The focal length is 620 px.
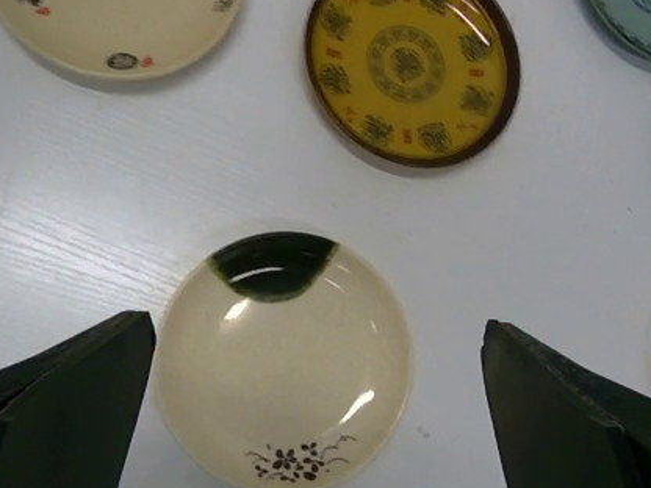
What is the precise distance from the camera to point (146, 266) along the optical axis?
1.184 ft

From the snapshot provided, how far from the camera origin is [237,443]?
354mm

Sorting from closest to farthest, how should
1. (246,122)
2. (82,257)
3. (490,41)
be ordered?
(82,257) → (246,122) → (490,41)

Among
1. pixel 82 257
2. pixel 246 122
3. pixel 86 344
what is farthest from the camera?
pixel 246 122

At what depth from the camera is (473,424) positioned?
1.275ft

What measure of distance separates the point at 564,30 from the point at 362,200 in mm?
209

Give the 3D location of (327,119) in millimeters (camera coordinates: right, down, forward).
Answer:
(2, -80, 400)

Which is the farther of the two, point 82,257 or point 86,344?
point 82,257

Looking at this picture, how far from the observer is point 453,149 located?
410mm

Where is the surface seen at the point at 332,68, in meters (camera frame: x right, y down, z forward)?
(0.005, -0.114, 0.402)

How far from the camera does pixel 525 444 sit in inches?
4.46

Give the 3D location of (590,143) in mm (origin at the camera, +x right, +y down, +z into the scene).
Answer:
(192, -73, 442)

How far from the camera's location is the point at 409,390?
14.92 inches

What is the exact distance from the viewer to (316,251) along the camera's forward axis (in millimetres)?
373

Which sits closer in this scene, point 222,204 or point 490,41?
point 222,204

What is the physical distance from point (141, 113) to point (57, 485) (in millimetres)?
304

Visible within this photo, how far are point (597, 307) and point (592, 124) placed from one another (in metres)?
0.134

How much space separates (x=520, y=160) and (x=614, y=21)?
0.139 m

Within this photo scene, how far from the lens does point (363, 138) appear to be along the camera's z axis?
1.286 feet

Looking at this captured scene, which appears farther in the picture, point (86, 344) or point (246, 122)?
point (246, 122)

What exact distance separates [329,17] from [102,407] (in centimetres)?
33.8

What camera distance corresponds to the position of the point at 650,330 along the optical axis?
42.8 centimetres

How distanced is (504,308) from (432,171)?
0.104 metres
